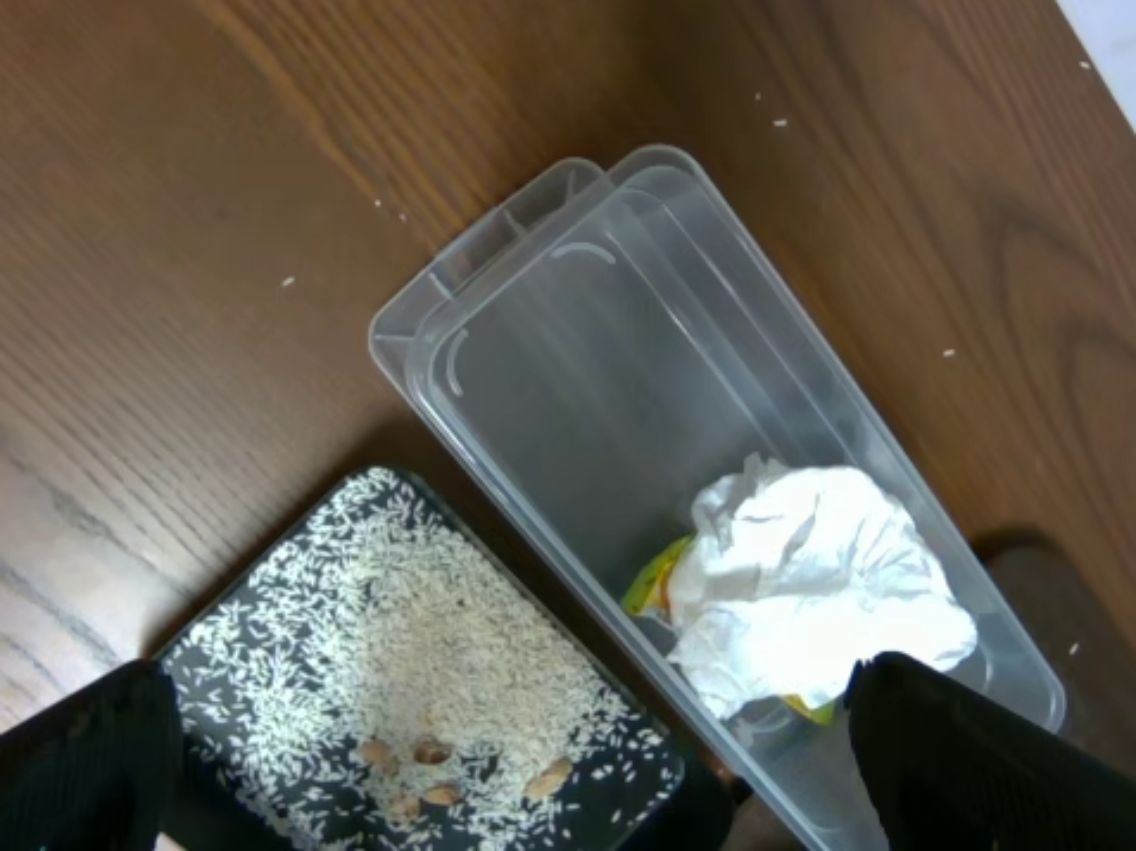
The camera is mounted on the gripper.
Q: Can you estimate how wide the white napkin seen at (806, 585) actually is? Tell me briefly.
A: 116 mm wide.
